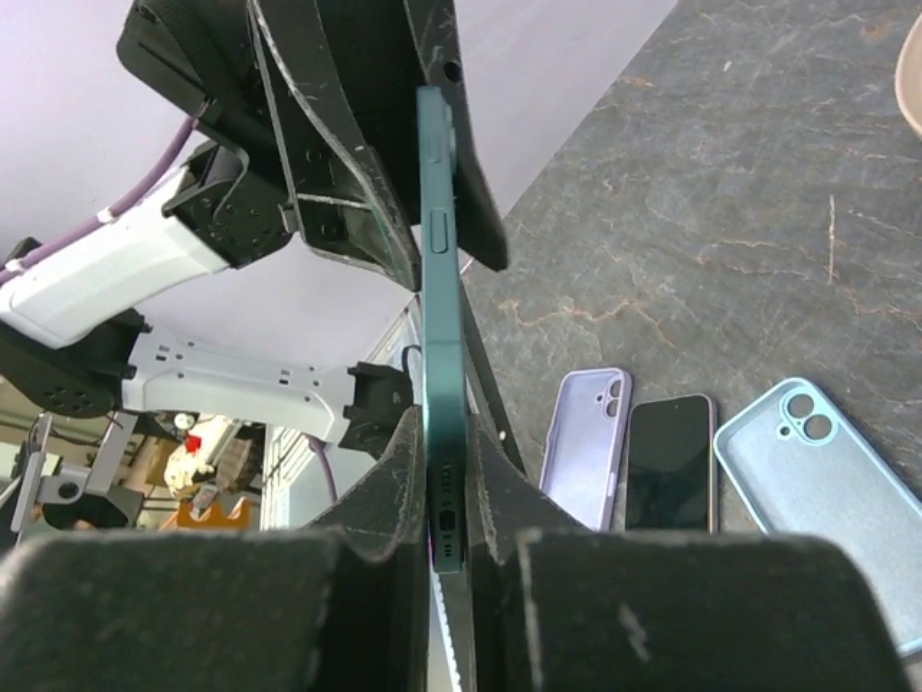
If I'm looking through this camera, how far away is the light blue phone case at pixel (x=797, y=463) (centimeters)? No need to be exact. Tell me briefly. It's roughly 34 cm from the lens.
